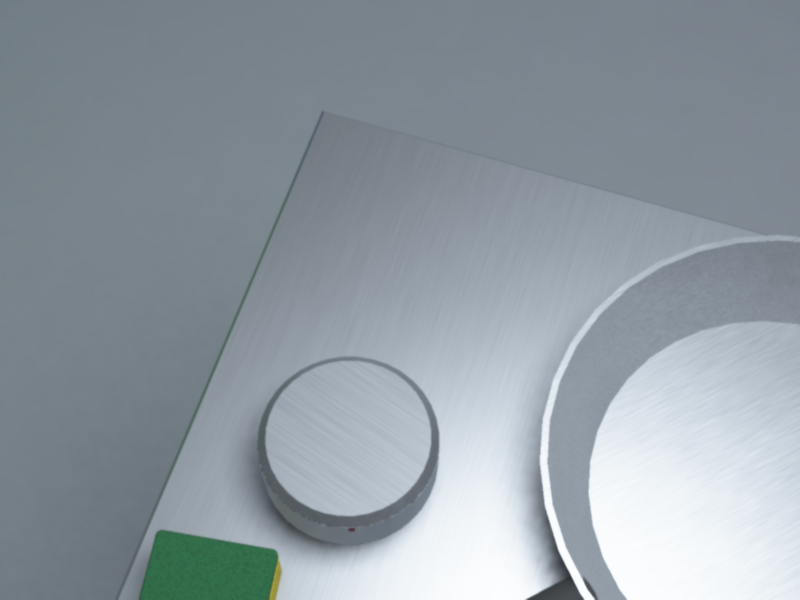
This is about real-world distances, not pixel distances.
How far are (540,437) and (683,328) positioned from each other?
92mm

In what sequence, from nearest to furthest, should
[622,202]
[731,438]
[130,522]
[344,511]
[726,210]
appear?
[344,511], [731,438], [622,202], [130,522], [726,210]

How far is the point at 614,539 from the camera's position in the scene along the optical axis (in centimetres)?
67.6

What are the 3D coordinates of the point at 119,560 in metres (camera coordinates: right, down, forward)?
(-0.256, 0.237, 1.308)

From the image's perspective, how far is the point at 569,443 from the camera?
67.5 centimetres

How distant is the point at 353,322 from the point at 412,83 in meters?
0.851

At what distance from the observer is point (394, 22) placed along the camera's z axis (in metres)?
1.582

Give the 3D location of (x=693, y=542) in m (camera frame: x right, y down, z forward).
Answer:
(0.138, 0.114, 0.675)

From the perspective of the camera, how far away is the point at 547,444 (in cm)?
65.4

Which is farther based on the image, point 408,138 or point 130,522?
point 130,522

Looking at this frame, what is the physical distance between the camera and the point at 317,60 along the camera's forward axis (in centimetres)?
155.9

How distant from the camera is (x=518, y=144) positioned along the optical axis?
151.1 cm

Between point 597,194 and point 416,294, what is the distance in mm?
114

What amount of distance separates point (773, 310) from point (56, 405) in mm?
838

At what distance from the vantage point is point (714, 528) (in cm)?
67.9

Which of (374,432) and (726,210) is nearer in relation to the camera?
(374,432)

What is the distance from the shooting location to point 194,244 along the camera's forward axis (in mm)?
1456
